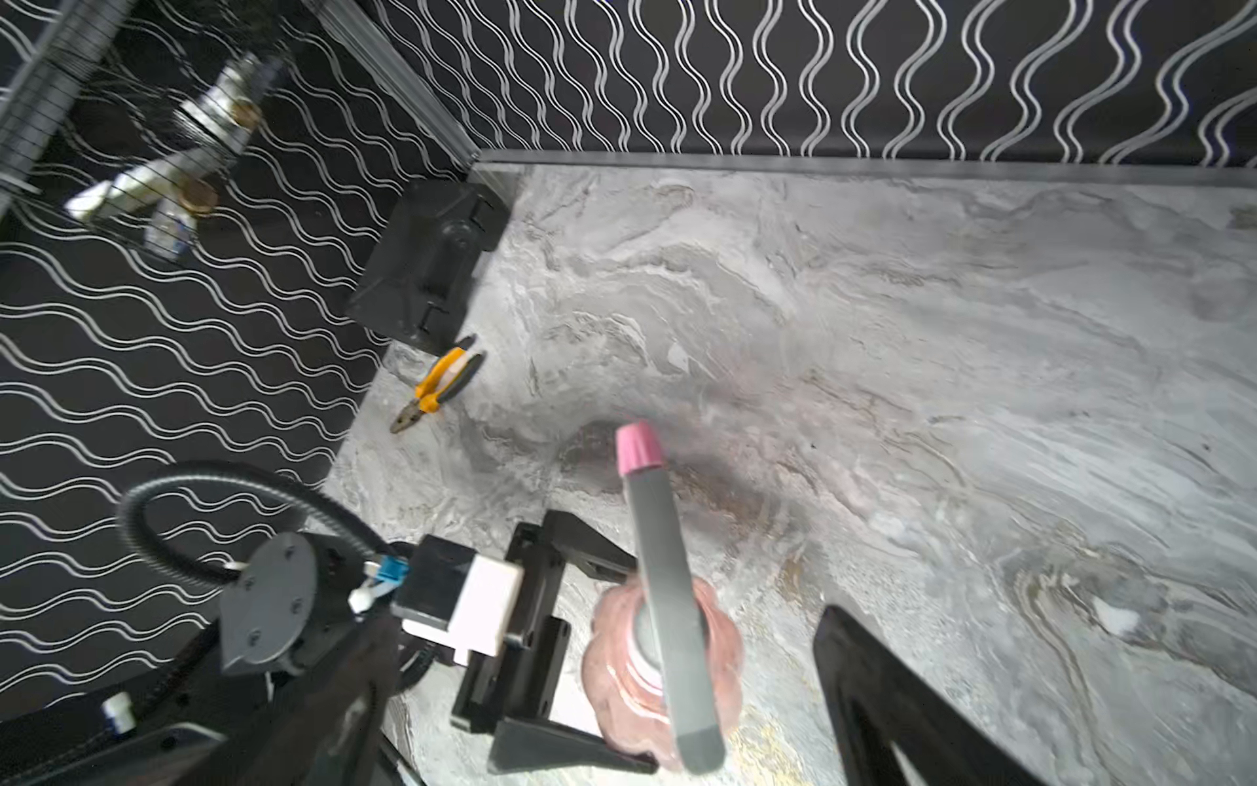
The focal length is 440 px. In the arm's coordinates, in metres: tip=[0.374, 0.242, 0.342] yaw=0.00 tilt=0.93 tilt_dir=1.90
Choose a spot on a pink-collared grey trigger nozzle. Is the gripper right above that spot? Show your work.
Pink-collared grey trigger nozzle: pixel (670, 601)
Going straight down, the gripper lands at: (652, 625)
Error right in the image: about 0.005 m
Error up in the image: about 0.006 m
Image right, in the arm's axes = (cos(yaw), sin(yaw)) = (cos(0.00), sin(0.00)) = (1.000, 0.000)
Image up, in the arm's axes = (-sin(yaw), cos(yaw)) = (0.000, 1.000)
Move = error right * image right + error up * image up = 0.005 * (1.000, 0.000) + 0.006 * (0.000, 1.000) = (0.005, 0.006) m
Goal = tip + move = (0.374, 0.242) + (0.005, 0.006) = (0.379, 0.248) m
Length of the move = sqrt(0.005^2 + 0.006^2) = 0.008 m
Lined up (within 0.02 m)? 0.008 < 0.02, so yes
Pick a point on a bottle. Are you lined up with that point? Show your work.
Bottle: pixel (683, 705)
Going straight down, the gripper lands at: (652, 625)
Error right in the image: about 0.007 m
Error up in the image: about -0.017 m
Image right, in the arm's axes = (cos(yaw), sin(yaw)) = (cos(0.00), sin(0.00)) = (1.000, 0.000)
Image up, in the arm's axes = (-sin(yaw), cos(yaw)) = (0.000, 1.000)
Move = error right * image right + error up * image up = 0.007 * (1.000, 0.000) + (-0.017) * (0.000, 1.000) = (0.007, -0.017) m
Goal = tip + move = (0.374, 0.242) + (0.007, -0.017) = (0.381, 0.225) m
Length of the move = sqrt(0.007^2 + (-0.017)^2) = 0.018 m
Lined up (within 0.02 m)? 0.018 < 0.02, so yes
